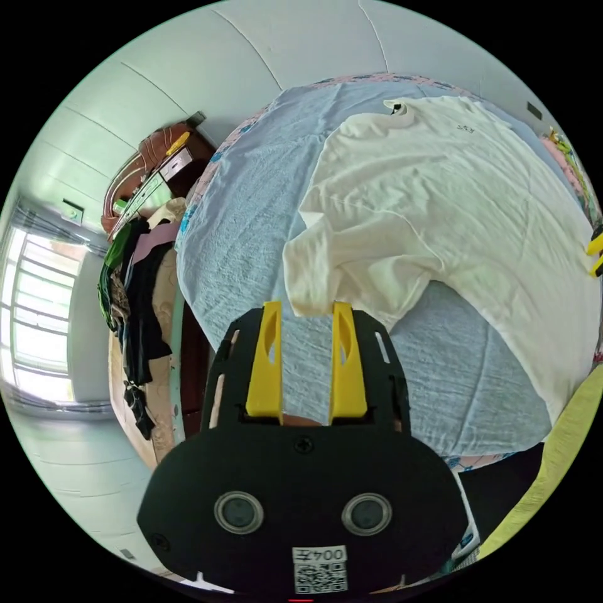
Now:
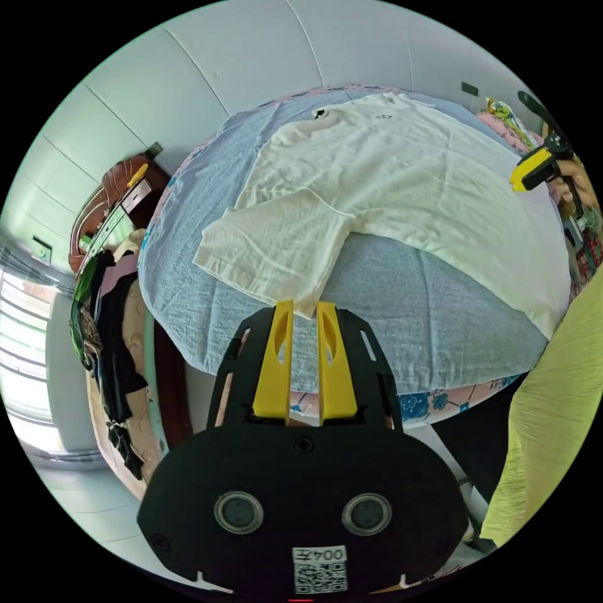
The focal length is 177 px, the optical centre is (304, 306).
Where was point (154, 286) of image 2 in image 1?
[194, 284]
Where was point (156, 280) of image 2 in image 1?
[196, 277]
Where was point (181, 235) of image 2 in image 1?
[228, 230]
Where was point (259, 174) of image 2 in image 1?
[327, 173]
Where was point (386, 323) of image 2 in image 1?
[437, 396]
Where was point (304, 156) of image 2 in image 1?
[382, 161]
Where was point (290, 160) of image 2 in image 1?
[364, 162]
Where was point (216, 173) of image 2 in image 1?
[270, 157]
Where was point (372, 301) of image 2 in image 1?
[433, 373]
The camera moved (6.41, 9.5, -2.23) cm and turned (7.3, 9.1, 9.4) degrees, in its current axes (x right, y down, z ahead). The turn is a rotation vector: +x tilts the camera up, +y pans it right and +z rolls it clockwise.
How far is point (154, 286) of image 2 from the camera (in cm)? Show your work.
Match in image 1: (194, 284)
Lens distortion: too large to triangulate
Depth by eye ≈ 37.6 cm
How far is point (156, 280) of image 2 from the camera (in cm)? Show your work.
Match in image 1: (196, 277)
Lens distortion: too large to triangulate
Depth by eye ≈ 37.9 cm
